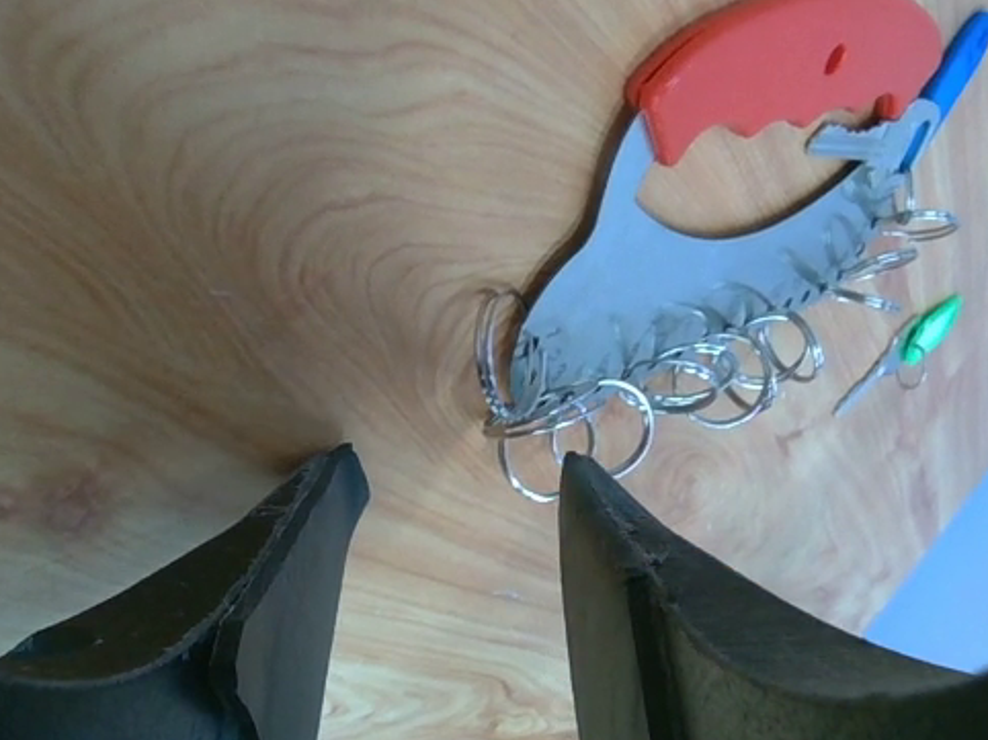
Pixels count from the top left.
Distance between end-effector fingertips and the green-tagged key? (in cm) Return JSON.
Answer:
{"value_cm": 27.8}
